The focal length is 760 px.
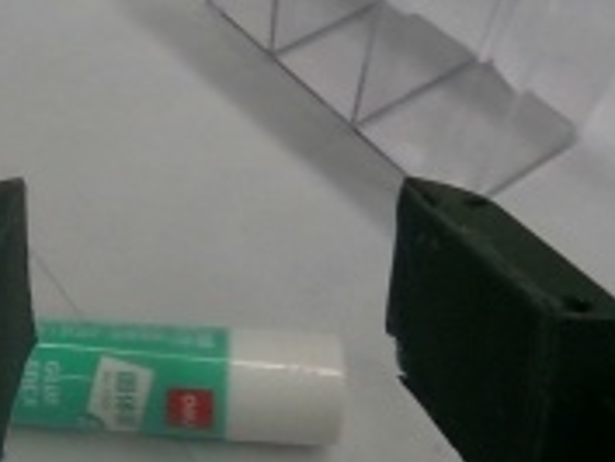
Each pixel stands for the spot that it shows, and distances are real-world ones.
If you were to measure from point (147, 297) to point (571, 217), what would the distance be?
124 mm

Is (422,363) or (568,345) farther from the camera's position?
(422,363)

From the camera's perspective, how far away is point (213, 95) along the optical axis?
0.828ft

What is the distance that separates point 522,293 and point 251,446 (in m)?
0.12

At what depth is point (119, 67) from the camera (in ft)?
0.84

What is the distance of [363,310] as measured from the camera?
0.21 metres

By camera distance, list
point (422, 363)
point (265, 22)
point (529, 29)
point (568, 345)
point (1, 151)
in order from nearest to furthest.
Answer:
point (568, 345) < point (422, 363) < point (529, 29) < point (1, 151) < point (265, 22)

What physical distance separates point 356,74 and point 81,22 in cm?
10.8

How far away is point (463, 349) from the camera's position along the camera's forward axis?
90 millimetres

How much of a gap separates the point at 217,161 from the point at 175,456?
0.09 metres

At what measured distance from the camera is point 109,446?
180 millimetres

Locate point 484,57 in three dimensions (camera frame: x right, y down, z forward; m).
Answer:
(0.040, -0.041, 0.189)

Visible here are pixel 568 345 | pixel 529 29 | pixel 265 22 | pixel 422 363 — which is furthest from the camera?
pixel 265 22

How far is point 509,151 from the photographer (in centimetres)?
22.6

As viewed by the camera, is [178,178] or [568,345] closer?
[568,345]

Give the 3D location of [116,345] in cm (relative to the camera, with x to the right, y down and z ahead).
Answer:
(-4.3, 2.6, 16.7)

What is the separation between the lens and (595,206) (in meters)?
0.24

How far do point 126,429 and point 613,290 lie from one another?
13.6 centimetres

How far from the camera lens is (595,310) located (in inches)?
3.06

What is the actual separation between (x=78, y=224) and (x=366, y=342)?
0.288 feet

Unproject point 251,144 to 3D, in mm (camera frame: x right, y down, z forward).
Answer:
(-18, -28, 241)

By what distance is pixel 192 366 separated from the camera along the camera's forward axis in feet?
0.55

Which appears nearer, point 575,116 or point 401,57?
point 401,57
